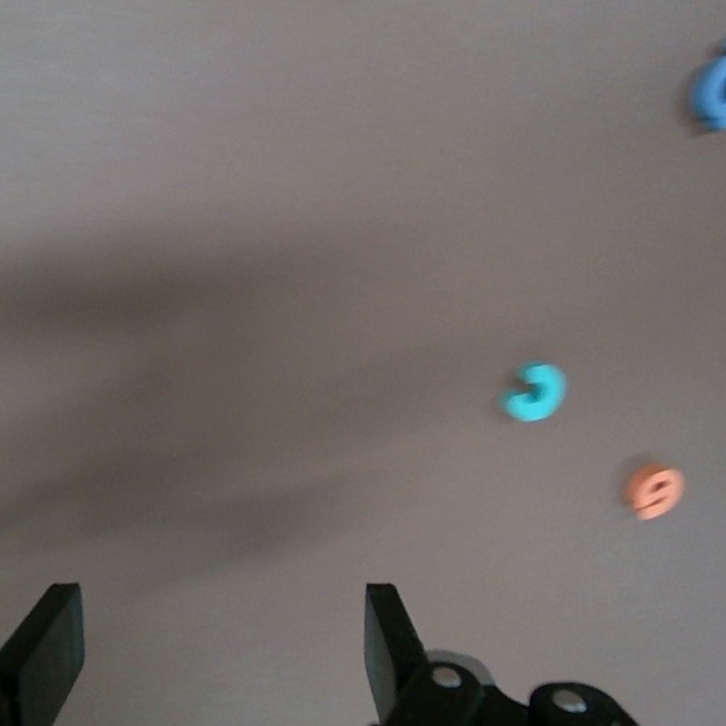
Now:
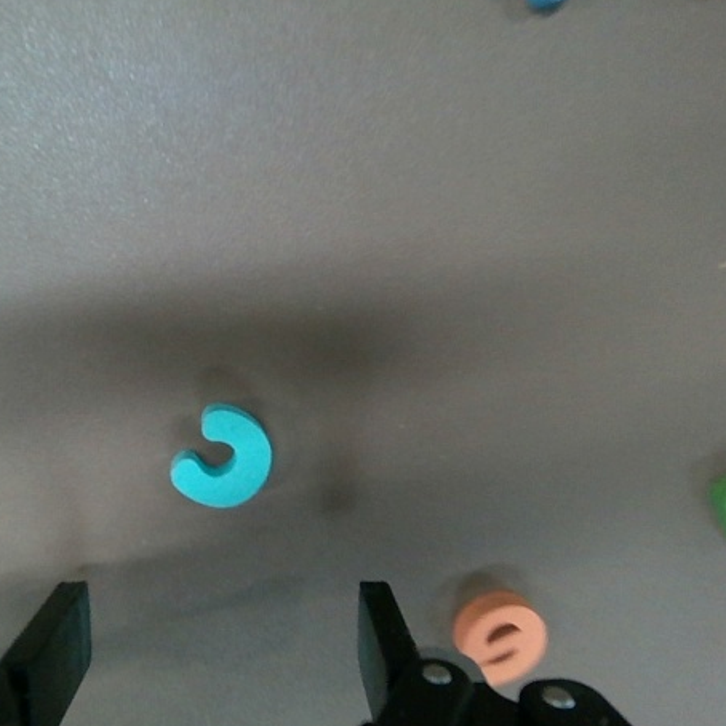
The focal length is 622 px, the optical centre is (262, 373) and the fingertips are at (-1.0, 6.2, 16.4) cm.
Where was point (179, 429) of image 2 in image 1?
[510, 377]
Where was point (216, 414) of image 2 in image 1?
[537, 368]
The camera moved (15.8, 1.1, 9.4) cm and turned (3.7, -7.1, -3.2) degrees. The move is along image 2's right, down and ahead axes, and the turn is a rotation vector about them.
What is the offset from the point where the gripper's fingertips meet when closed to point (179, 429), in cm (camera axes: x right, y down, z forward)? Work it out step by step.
Match in image 1: (510, 377)
Lens distortion: small
With the camera's turn undone = (510, 377) rotated by (-3.7, 7.1, 3.2) degrees = (604, 436)
Parallax in x = 604 - 179 = 425 px
Pixels from centre = 604 - 262 = 342 px
Depth = (focal length * move right - pixels from centre * move ahead) / parallax = (622 * 15.8 - 342 * 9.4) / 425 = (9827.6 - 3214.8) / 425 = 6612.8 / 425 = 15.6 cm
Right of the camera = (x - centre x) * depth / focal length = (179 - 262) * 15.6 / 622 = -2.1 cm
Down from the camera = (y - centre y) * depth / focal length = (429 - 373) * 15.6 / 622 = 1.4 cm
From the fingertips = (right, down, depth) - fingertips = (-2.1, 1.4, 15.6) - (-1.0, 6.2, 16.4) = (-1.1, -4.8, -0.8) cm
Would closing now pinch that exact spot? no
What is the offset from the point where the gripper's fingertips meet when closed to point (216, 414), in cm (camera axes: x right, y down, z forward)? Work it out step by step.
Match in image 1: (537, 368)
Lens distortion: small
With the camera's turn undone = (537, 368) rotated by (-3.7, 7.1, 3.2) degrees = (635, 428)
Parallax in x = 635 - 216 = 419 px
Pixels from centre = 635 - 262 = 373 px
Depth = (focal length * move right - pixels from centre * move ahead) / parallax = (622 * 15.8 - 373 * 9.4) / 419 = (9827.6 - 3506.2) / 419 = 6321.4 / 419 = 15.1 cm
Right of the camera = (x - centre x) * depth / focal length = (216 - 262) * 15.1 / 622 = -1.1 cm
Down from the camera = (y - centre y) * depth / focal length = (414 - 373) * 15.1 / 622 = 1.0 cm
From the fingertips = (right, down, depth) - fingertips = (-1.1, 1.0, 15.1) - (-1.0, 6.2, 16.4) = (-0.1, -5.2, -1.3) cm
Would closing now pinch that exact spot? no
